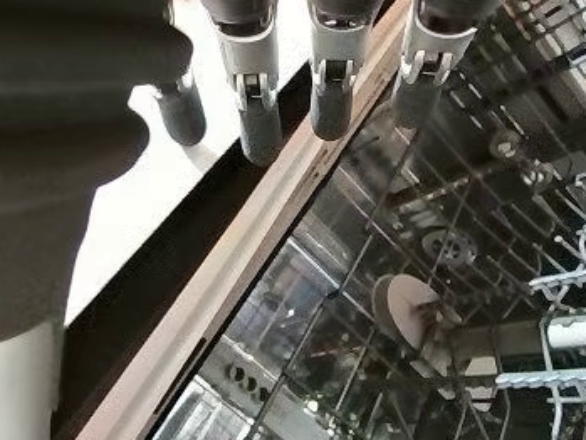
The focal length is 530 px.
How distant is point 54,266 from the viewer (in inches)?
2.48

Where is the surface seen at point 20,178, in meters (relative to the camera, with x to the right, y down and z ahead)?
(-0.028, -0.004, 0.053)

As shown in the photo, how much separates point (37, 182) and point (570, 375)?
31.1 cm

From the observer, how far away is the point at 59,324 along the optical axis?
7.1 cm

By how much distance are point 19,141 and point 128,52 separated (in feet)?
0.049

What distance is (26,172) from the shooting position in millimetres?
53

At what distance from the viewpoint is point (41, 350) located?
2.73 inches

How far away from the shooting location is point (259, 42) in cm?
15.4

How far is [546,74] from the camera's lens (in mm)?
611

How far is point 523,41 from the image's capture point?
2.004 feet

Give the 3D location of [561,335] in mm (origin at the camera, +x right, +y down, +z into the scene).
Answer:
(193, 84, 391)

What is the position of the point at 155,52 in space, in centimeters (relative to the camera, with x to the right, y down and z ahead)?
(-1.6, -1.9, 6.1)

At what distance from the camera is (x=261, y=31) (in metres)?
0.150

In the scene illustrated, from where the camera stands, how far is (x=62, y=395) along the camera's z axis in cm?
16.9
